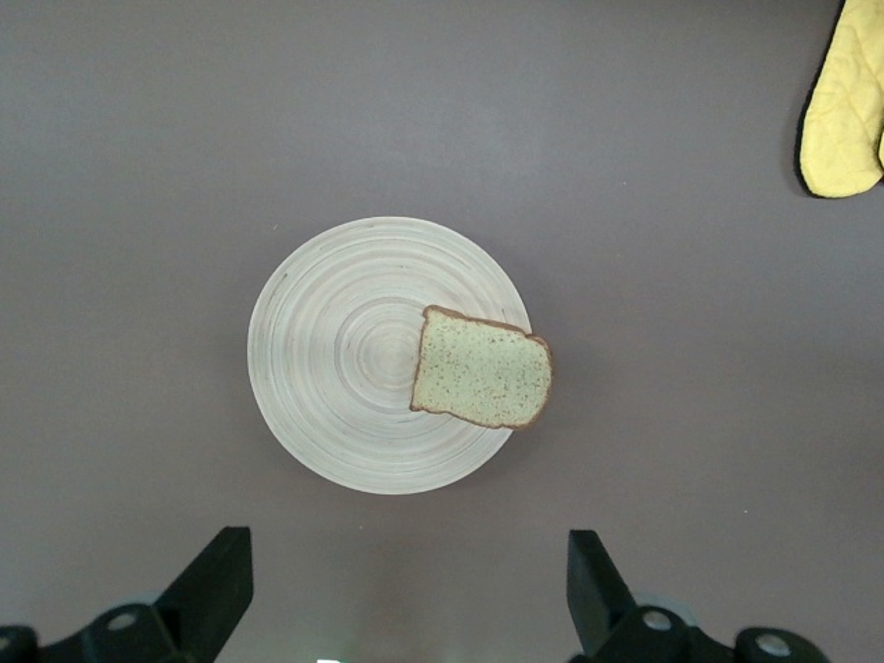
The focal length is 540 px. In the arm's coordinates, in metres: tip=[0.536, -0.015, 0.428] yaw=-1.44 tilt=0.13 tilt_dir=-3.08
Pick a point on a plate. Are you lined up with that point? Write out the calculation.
Plate: at (336, 323)
Spot straight below the gripper: (439, 313)
Offset right in the picture ~ -0.112 m
Offset up in the picture ~ -0.011 m
Picture right, in the arm's axes = (cos(yaw), sin(yaw)) = (cos(-1.44), sin(-1.44)) = (0.130, -0.991)
Picture up, in the arm's axes = (-sin(yaw), cos(yaw)) = (0.991, 0.130)
Move = offset right * picture right + offset up * picture up = -0.112 * (0.130, -0.991) + (-0.011) * (0.991, 0.130) = (-0.025, 0.110) m
New position = tip + move = (0.536, -0.015) + (-0.025, 0.110) = (0.511, 0.095) m
Distance to move = sqrt((-0.025)**2 + 0.110**2) = 0.113 m
Lined up (within 0.02 m)? 0.113 >= 0.02, so no
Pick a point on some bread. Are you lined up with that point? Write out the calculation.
Bread: at (484, 369)
Spot straight below the gripper: (439, 313)
Offset right in the picture ~ 0.044 m
Offset up in the picture ~ -0.056 m
Picture right, in the arm's axes = (cos(yaw), sin(yaw)) = (cos(-1.44), sin(-1.44)) = (0.130, -0.991)
Picture up, in the arm's axes = (-sin(yaw), cos(yaw)) = (0.991, 0.130)
Move = offset right * picture right + offset up * picture up = 0.044 * (0.130, -0.991) + (-0.056) * (0.991, 0.130) = (-0.050, -0.051) m
New position = tip + move = (0.536, -0.015) + (-0.050, -0.051) = (0.486, -0.066) m
Distance to move = sqrt((-0.050)**2 + (-0.051)**2) = 0.071 m
Lined up (within 0.02 m)? 0.071 >= 0.02, so no
